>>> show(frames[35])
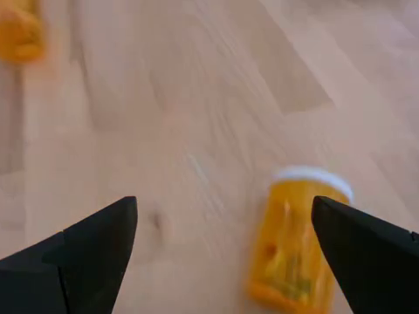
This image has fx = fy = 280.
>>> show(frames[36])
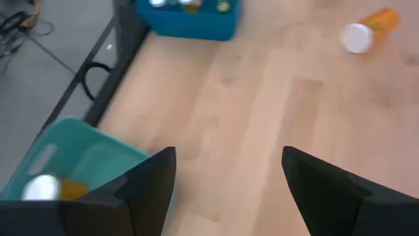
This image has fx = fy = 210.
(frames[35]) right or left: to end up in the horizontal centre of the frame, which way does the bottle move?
right
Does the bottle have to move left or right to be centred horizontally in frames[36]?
left
